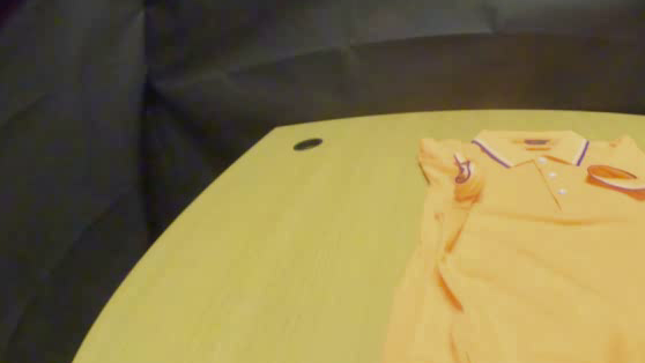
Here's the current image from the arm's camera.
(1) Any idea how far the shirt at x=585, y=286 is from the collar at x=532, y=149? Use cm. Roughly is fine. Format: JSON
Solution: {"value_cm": 31}
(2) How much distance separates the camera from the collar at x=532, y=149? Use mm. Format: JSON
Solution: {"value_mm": 481}
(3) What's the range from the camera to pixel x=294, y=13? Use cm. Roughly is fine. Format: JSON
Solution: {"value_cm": 79}
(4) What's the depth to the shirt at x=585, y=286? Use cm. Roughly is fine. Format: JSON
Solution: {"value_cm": 23}
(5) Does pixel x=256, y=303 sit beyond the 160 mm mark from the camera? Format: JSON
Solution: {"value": true}
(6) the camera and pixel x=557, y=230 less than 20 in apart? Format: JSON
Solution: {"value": true}
